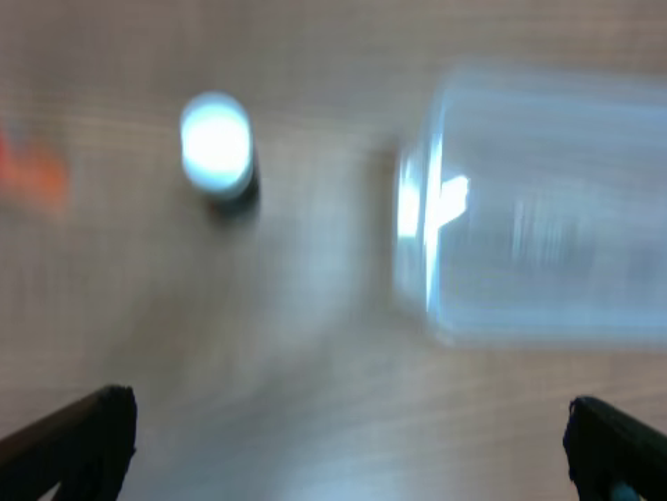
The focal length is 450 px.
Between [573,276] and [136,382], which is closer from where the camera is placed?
[136,382]

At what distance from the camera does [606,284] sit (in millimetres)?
334

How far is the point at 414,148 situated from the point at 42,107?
0.789 ft

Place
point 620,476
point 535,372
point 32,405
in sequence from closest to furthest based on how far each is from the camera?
1. point 620,476
2. point 32,405
3. point 535,372

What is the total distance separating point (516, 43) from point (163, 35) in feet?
0.820

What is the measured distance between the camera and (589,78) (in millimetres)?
338

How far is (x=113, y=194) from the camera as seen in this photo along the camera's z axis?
288 mm

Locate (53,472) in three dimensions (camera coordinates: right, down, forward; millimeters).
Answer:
(-44, 35, 72)

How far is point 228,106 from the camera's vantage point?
0.300m

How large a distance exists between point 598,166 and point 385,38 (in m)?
0.187

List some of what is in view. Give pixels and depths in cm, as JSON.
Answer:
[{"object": "white-capped bottle", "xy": [218, 139], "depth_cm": 18.7}]

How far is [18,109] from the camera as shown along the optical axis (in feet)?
0.927

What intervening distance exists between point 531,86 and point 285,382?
0.909ft

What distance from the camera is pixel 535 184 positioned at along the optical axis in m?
0.328

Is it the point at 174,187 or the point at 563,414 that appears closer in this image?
the point at 174,187

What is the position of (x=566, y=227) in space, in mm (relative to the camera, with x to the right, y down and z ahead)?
(174, -17, 331)

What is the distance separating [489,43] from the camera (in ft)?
1.075

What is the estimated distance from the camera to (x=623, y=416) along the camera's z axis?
7.8cm
